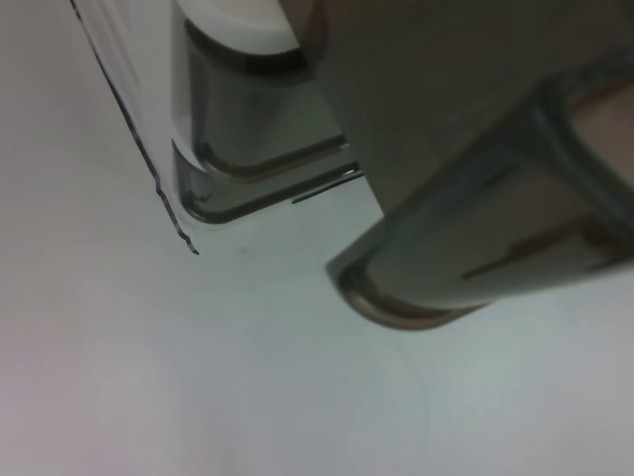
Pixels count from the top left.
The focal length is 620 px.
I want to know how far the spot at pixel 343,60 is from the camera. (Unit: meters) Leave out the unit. 0.114
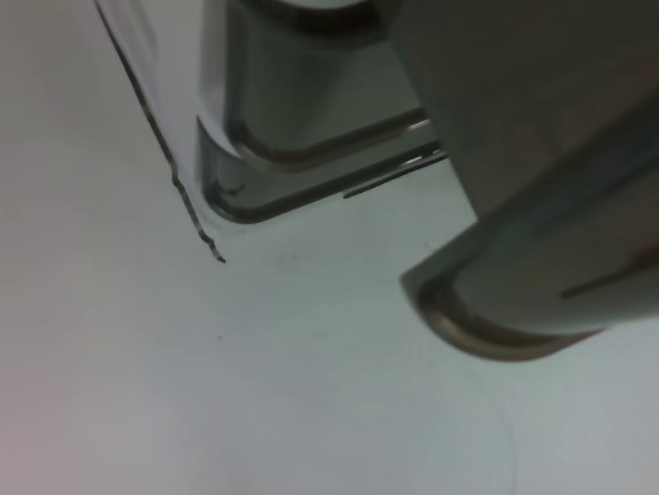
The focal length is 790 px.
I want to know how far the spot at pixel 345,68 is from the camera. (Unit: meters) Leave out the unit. 0.165
